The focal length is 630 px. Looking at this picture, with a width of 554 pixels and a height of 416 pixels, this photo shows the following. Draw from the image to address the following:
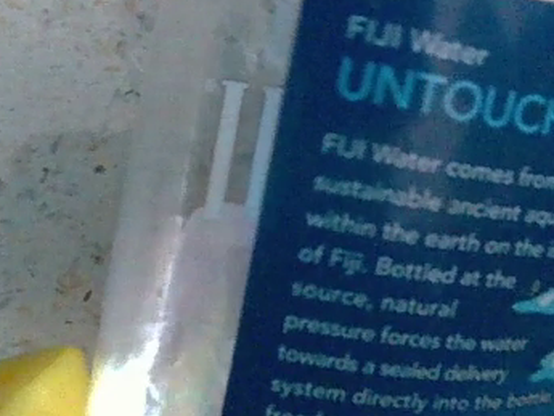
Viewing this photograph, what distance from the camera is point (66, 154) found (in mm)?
104

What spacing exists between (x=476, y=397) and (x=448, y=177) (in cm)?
2.3

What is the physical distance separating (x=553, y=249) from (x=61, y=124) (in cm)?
7.8

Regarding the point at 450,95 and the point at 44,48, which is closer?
the point at 450,95

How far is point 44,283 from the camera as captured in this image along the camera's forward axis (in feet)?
0.36

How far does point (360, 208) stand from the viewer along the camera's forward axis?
2.12 inches

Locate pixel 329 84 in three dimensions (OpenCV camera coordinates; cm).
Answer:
(0.4, -1.0, 5.2)

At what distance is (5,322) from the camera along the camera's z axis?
11.2cm

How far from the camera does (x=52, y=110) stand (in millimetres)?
102

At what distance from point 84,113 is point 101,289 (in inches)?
1.21

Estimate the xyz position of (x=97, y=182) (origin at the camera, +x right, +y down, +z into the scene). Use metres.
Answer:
(-0.030, -0.004, 0.106)

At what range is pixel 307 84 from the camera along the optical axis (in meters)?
0.05

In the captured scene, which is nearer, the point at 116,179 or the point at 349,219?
the point at 349,219

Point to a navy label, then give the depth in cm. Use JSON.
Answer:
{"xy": [452, 252], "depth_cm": 5.6}

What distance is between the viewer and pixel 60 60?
10.0 centimetres

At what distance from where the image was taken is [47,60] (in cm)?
10.0

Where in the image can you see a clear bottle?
(196,174)
